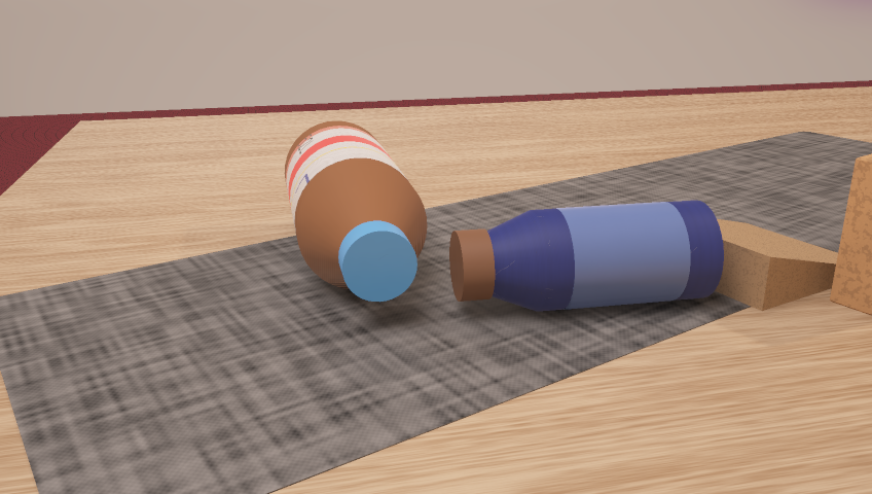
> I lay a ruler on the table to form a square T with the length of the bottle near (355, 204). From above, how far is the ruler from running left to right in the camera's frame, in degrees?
Approx. 13 deg.
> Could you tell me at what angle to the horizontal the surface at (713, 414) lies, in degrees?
Approx. 0 deg.
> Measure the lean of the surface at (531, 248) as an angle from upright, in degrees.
Approx. 34 deg.
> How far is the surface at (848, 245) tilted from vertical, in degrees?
Approx. 0 deg.
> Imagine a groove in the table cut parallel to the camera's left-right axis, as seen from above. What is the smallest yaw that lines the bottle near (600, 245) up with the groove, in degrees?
Approx. 10 deg.
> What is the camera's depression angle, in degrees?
Approx. 20 deg.
